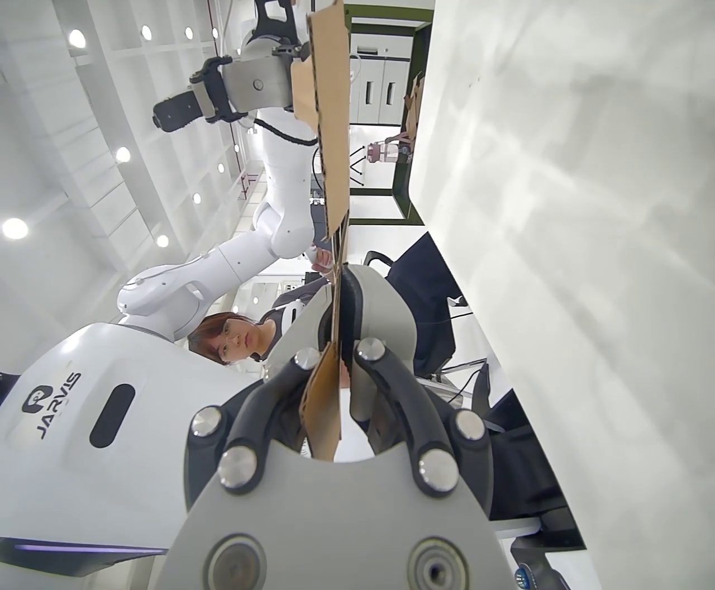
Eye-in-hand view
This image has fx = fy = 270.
What's the distance to the spot at pixel column 544, row 56 from the camera position?
=> Roughly 8.3 inches.
What's the distance to the spot at pixel column 114, row 471 from the camera position?
=> Roughly 10.0 inches.
What's the distance to the spot at pixel column 56, row 202 from the camera position?
=> Roughly 134.4 inches.
What's the distance to the spot at pixel column 539, row 214 from the camera position?
=> Roughly 9.4 inches.
